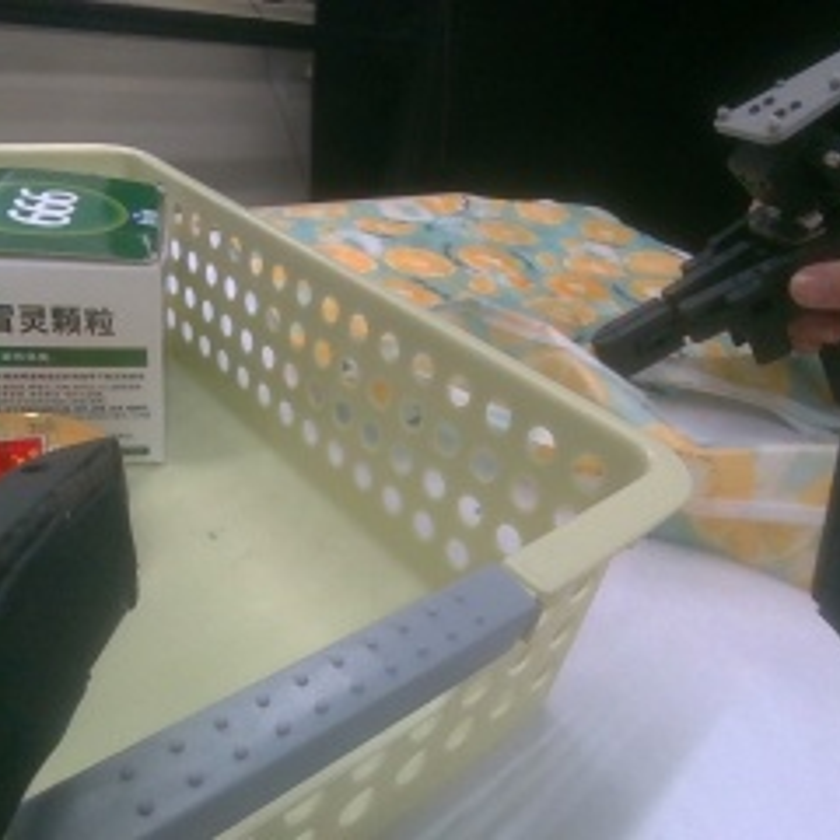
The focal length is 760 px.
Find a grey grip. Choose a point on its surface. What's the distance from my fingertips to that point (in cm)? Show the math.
Where the fingertips would meet: pixel (468, 463), depth ≈ 11.2 cm
Grey grip: pixel (306, 719), depth ≈ 9.5 cm
Forward = object depth − fingertip depth = 9.5 − 11.2 = -1.7 cm
Right of the fingertips ≈ -2.2 cm
Down from the fingertips ≈ 3.1 cm
Distance = √(forward² + right² + down²) = √((-1.7)² + (-2.2)² + 3.1²) = 4.2 cm
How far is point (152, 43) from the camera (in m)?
1.466
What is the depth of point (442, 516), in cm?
22.6
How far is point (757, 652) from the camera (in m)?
0.240
